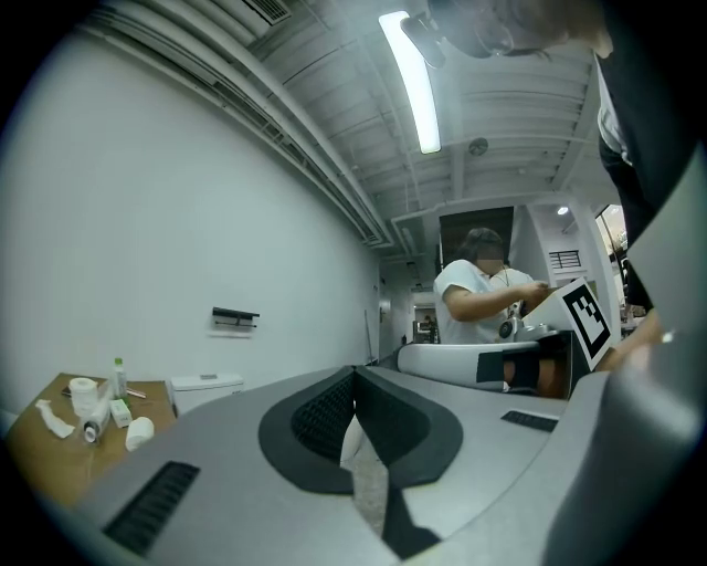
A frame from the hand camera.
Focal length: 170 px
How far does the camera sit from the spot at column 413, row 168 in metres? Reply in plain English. 1.56 m from the camera.
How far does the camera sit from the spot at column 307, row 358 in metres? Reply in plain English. 1.48 m from the camera.
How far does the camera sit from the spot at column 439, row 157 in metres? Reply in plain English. 1.57 m from the camera.
